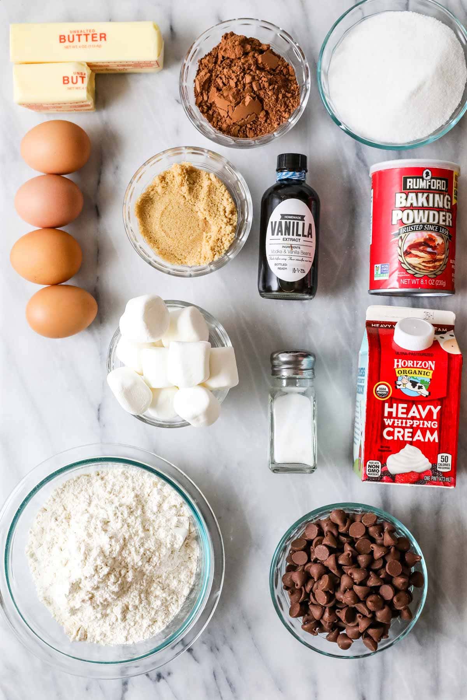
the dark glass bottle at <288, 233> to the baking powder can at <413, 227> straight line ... 97 millimeters.
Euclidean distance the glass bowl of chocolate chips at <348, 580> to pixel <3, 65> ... 506 millimeters.
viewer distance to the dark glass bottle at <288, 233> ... 588 millimeters.
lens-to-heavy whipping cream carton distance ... 575 millimeters.
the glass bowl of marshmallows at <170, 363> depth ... 572 millimeters.
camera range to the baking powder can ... 584 millimeters.
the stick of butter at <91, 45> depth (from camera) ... 605 millimeters.
